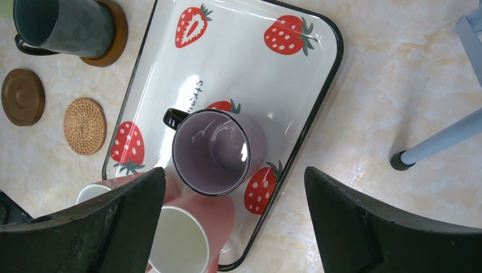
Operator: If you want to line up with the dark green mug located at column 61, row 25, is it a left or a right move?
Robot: left
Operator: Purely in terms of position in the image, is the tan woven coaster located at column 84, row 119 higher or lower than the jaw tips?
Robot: higher
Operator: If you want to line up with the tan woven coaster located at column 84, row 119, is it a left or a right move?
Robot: left
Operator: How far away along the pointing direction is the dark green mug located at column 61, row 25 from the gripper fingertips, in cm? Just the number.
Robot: 22.5
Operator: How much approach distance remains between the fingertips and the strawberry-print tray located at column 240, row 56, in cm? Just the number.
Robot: 20.9
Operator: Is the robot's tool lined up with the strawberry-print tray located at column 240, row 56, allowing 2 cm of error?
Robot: nope
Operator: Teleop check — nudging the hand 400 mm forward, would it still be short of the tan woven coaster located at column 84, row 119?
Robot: nope
